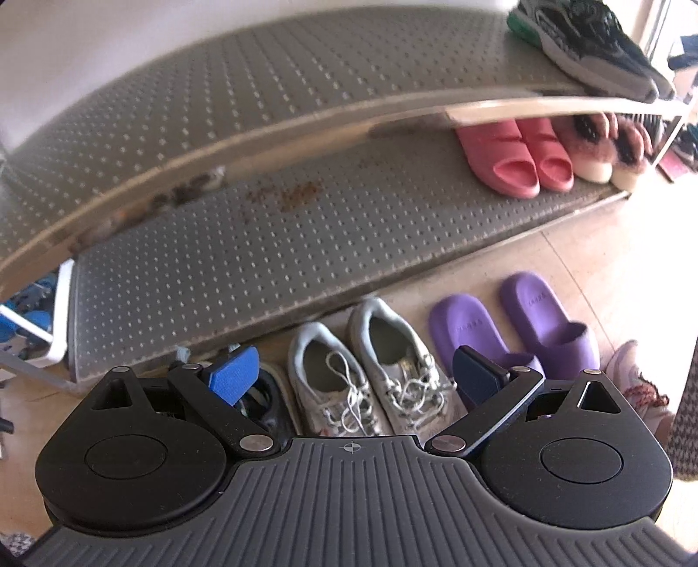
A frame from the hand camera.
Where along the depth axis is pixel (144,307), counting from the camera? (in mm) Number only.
413
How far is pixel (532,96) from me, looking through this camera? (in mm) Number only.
222
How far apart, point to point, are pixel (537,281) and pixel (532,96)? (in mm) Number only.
310
